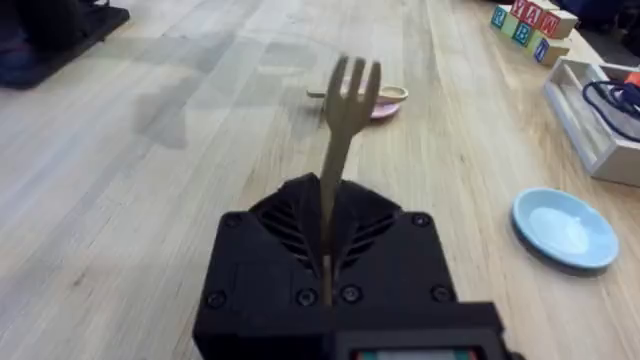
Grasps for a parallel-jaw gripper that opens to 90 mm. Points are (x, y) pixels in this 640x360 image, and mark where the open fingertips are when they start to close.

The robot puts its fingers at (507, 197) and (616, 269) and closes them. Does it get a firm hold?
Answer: Yes

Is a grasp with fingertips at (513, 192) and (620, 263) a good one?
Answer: Yes

